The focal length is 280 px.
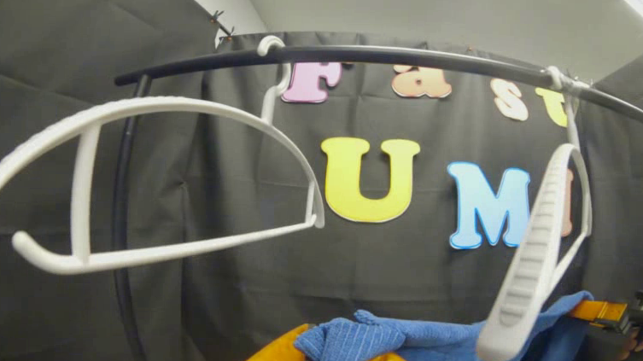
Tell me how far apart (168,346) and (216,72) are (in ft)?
4.029

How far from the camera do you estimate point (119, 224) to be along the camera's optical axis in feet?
0.805

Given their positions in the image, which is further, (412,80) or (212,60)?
(412,80)

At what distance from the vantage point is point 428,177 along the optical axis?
845 mm

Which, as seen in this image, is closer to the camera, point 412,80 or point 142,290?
point 142,290

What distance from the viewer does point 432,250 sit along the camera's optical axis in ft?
2.471

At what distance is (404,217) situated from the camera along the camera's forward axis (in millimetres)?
801

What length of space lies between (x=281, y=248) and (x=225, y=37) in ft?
3.834

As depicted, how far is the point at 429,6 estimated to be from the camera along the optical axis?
1740mm

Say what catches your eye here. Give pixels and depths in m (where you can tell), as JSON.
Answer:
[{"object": "black clothes rail", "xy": [366, 55], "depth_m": 0.235}, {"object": "bare white hanger", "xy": [533, 258]}, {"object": "blue garment", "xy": [443, 347], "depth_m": 0.121}]

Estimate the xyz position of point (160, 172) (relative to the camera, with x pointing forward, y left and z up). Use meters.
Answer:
(0.827, 0.553, 0.032)

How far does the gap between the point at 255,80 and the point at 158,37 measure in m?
0.467

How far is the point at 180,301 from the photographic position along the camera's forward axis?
30.04 inches

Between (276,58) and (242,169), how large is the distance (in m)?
0.700

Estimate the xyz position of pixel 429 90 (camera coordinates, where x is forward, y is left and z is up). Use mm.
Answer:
(976, -434, 411)

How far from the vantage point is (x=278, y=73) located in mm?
1041

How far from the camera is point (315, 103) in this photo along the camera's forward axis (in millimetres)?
984

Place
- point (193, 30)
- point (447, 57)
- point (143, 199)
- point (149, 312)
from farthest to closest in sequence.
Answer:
1. point (193, 30)
2. point (143, 199)
3. point (149, 312)
4. point (447, 57)
